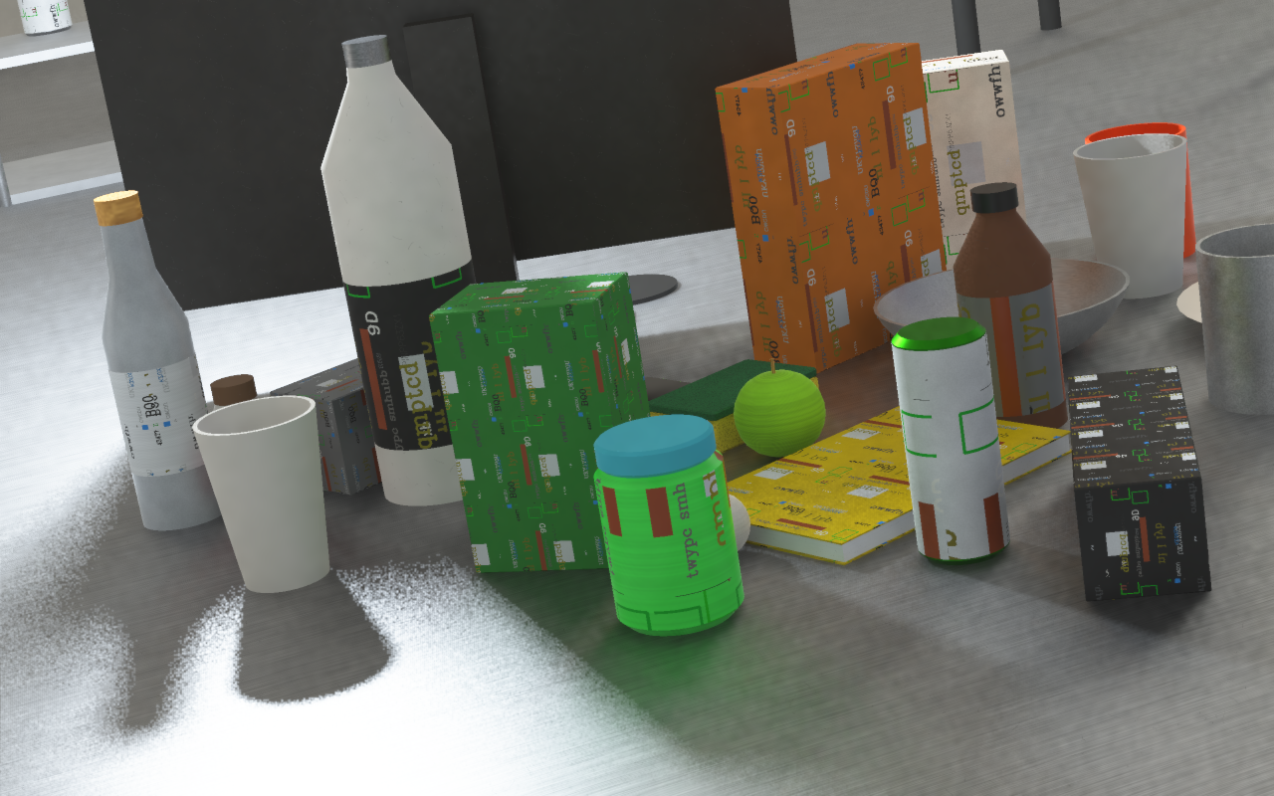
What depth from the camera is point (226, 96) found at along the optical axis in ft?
6.20

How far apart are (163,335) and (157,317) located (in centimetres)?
1.3

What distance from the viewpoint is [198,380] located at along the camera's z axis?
5.310 ft

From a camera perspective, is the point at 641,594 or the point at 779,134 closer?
the point at 641,594

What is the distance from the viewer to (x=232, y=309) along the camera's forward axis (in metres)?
2.26

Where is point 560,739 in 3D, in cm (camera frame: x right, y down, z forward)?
(-3.9, 17.3, 118.8)

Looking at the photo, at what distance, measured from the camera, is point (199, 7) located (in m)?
1.87

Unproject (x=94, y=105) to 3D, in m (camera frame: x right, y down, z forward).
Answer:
(-0.908, -0.489, 3.921)

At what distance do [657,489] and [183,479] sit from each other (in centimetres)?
47.4

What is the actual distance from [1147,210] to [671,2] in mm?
409

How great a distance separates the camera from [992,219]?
59.41 inches

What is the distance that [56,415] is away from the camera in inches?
77.78

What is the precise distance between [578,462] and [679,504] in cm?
14.1

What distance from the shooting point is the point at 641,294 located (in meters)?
2.05

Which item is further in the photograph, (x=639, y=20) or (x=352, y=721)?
(x=639, y=20)

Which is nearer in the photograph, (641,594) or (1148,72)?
(641,594)

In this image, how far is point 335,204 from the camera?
5.067 feet

